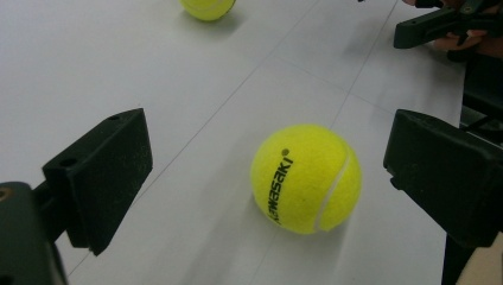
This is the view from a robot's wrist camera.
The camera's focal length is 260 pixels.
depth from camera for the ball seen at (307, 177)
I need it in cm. 13.3 centimeters
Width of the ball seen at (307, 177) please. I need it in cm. 6.3 centimeters
